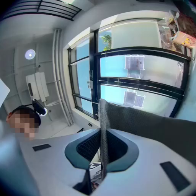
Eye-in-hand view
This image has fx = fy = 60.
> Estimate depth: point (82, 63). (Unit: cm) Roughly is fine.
207 cm
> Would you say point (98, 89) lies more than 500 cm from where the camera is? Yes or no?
no
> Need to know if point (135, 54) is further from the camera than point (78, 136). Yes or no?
yes
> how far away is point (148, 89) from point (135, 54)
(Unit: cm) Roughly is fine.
86 cm
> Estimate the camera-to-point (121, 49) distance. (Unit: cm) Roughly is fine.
108 cm
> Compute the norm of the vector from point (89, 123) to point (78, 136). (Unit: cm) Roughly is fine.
275 cm
